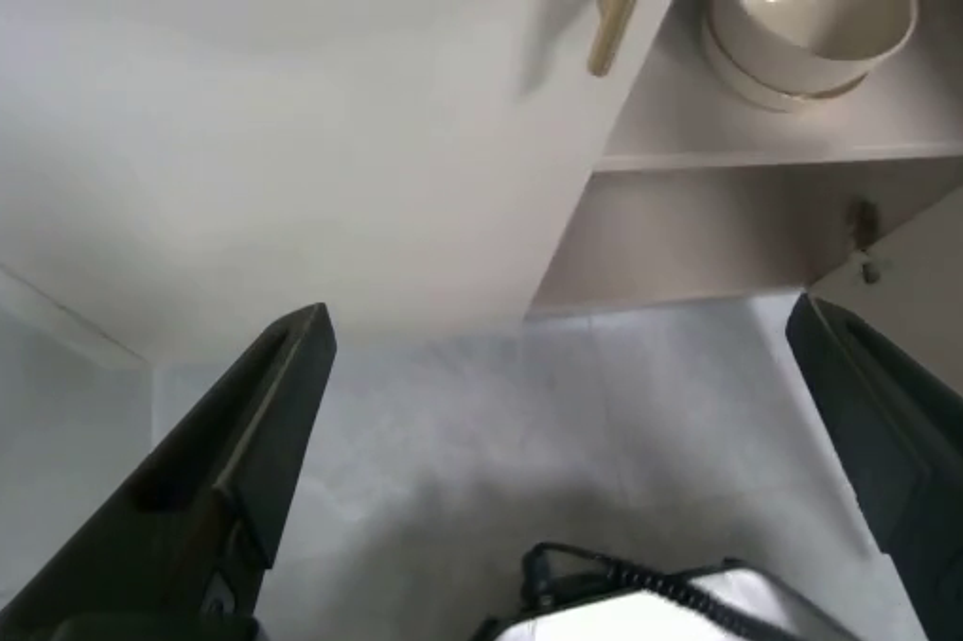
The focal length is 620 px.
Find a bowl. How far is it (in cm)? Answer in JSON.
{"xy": [808, 31], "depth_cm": 51.8}
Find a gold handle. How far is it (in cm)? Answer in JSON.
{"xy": [602, 46], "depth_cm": 26.8}
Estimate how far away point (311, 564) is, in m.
0.710
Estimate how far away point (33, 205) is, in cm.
33.2
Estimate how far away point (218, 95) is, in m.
0.281
